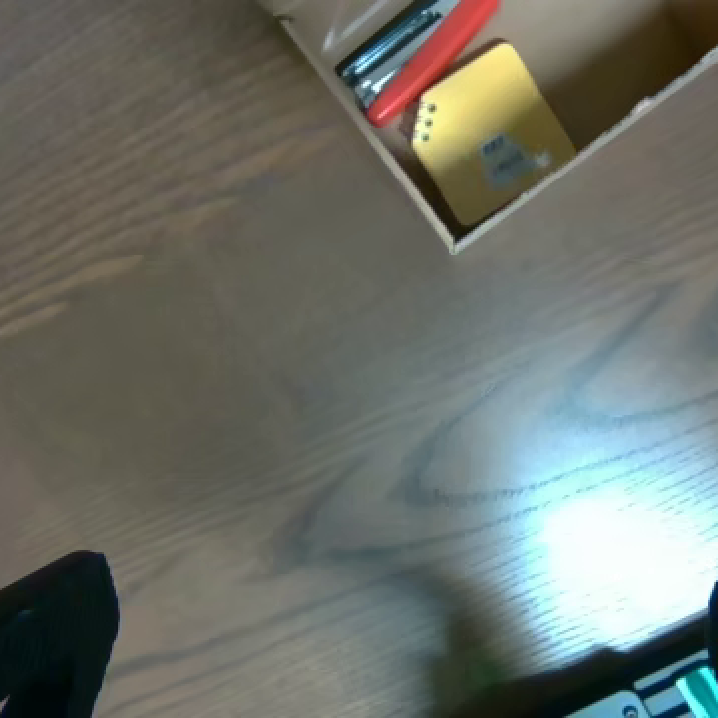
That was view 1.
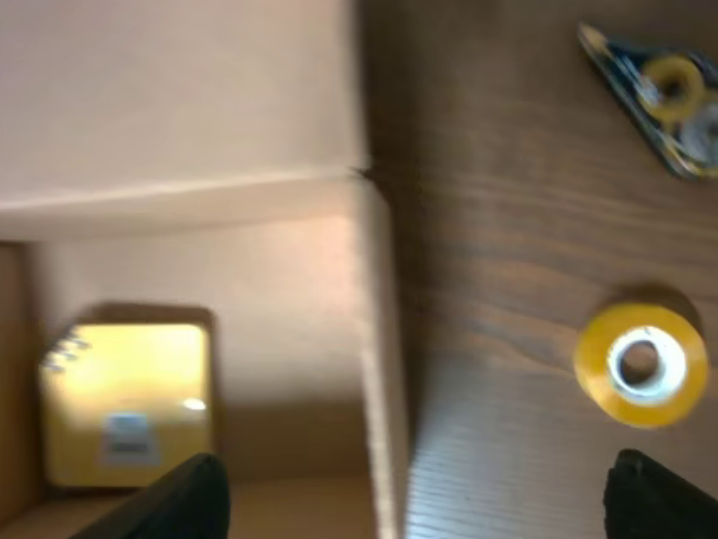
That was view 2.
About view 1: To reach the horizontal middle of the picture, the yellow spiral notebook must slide left.
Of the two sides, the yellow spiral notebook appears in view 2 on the left.
